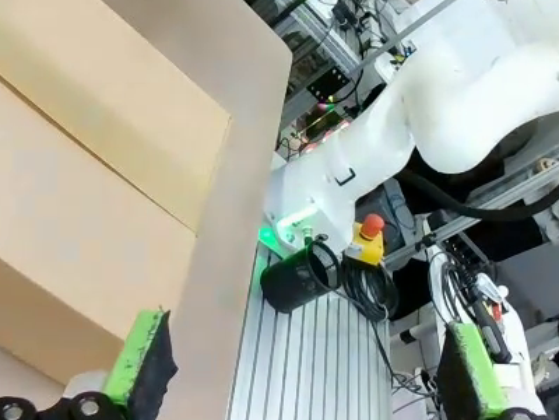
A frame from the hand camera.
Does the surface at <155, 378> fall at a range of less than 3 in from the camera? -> no
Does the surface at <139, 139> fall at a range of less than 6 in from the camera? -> no
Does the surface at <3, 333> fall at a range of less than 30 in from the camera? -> yes
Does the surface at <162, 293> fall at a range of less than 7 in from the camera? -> no
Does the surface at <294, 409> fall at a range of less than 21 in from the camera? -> no
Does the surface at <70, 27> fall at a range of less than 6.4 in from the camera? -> no
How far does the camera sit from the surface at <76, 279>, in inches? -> 10.2 in from the camera.
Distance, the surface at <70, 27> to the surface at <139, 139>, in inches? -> Roughly 4.2 in.
